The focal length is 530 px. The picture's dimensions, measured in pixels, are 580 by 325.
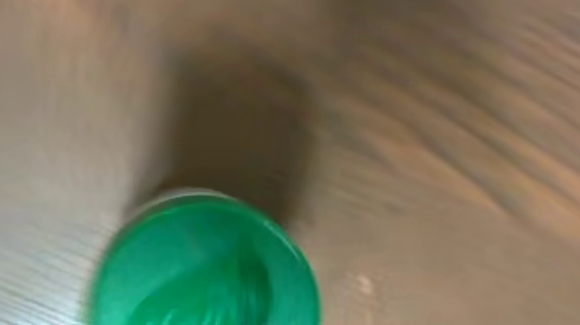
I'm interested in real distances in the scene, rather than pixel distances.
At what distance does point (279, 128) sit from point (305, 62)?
2.9 cm

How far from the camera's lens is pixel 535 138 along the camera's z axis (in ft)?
0.800

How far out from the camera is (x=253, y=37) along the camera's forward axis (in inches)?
8.41

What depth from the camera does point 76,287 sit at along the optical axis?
0.200m

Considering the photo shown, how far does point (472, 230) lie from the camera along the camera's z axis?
238 mm

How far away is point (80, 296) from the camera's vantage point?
0.656 ft

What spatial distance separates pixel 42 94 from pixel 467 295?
0.198 meters

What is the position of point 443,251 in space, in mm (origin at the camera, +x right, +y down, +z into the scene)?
(66, 39, 235)

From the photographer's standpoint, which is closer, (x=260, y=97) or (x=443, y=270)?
(x=260, y=97)

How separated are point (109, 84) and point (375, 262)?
0.433 feet

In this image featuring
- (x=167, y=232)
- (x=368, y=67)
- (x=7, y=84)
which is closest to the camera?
(x=167, y=232)

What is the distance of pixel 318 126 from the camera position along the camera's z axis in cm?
22.1

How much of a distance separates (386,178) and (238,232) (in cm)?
11.0

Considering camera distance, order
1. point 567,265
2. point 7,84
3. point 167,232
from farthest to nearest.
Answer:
1. point 567,265
2. point 7,84
3. point 167,232

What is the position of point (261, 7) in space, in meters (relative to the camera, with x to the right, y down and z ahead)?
(-0.012, -0.062, 0.214)

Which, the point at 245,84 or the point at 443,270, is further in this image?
the point at 443,270

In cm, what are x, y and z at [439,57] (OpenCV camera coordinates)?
(6.2, -4.4, 23.2)

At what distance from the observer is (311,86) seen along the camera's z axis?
21.9 centimetres

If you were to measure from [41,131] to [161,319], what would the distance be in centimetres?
10.7

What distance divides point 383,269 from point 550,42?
123 mm

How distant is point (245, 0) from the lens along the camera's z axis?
0.698ft

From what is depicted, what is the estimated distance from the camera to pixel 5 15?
19.2cm

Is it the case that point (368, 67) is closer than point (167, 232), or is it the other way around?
point (167, 232)
